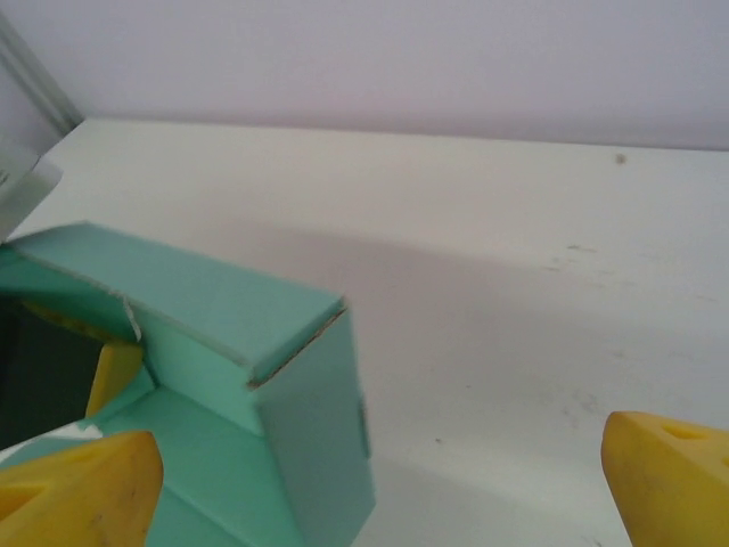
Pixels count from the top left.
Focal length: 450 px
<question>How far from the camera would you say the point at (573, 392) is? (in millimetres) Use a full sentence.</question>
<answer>The distance between the lens and the point at (573, 392) is 293 mm.</answer>
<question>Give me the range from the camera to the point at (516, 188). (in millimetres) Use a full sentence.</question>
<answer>The distance between the lens and the point at (516, 188) is 420 mm.</answer>
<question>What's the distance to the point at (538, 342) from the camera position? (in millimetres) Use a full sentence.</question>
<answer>Along the camera's viewing axis, the point at (538, 342) is 320 mm out.</answer>
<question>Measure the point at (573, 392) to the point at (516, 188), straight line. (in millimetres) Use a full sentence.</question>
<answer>The direct distance between the point at (573, 392) and the point at (516, 188) works out to 203 mm.</answer>
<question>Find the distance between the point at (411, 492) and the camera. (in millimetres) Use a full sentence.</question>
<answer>Seen from the camera, the point at (411, 492) lies at a depth of 274 mm.</answer>
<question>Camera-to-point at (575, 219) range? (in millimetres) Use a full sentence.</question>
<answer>In camera coordinates, the point at (575, 219) has a depth of 383 mm.</answer>
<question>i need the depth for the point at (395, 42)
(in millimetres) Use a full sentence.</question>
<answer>The distance from the camera to the point at (395, 42) is 414 mm.</answer>
